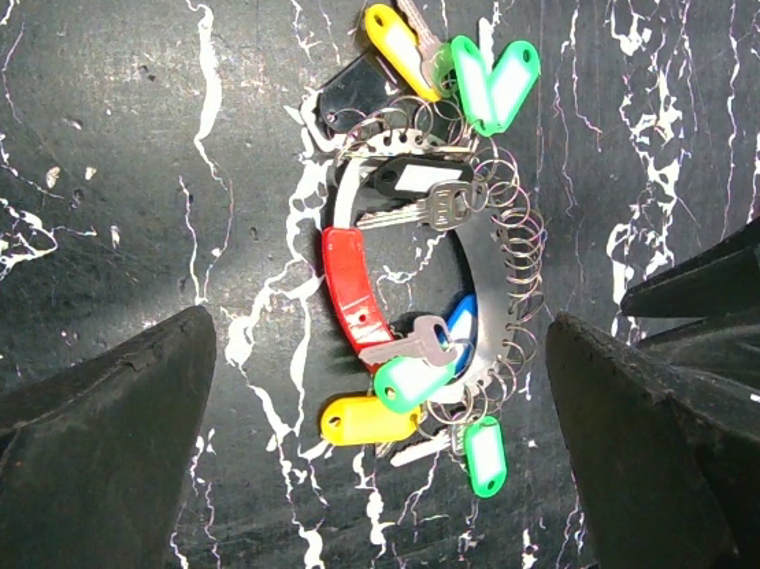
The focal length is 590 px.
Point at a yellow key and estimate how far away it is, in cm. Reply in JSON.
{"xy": [360, 421], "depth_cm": 26.5}
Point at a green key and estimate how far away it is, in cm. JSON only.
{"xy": [481, 435], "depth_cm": 30.1}
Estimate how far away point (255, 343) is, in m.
0.245
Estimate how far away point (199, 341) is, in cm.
13.4
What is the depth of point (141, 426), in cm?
10.3
